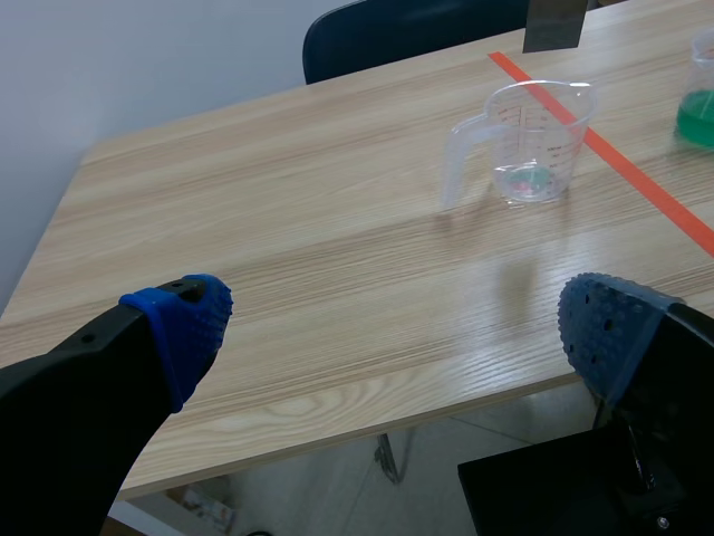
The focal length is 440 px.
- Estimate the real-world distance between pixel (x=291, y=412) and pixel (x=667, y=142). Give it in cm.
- 45.5 cm
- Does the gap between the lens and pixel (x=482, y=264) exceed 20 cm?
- yes
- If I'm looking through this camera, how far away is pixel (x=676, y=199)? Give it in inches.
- 15.4 in
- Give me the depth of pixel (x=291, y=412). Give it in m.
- 0.317 m
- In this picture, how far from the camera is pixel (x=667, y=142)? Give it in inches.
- 17.6 in
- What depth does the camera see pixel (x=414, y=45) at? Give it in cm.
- 73.1 cm
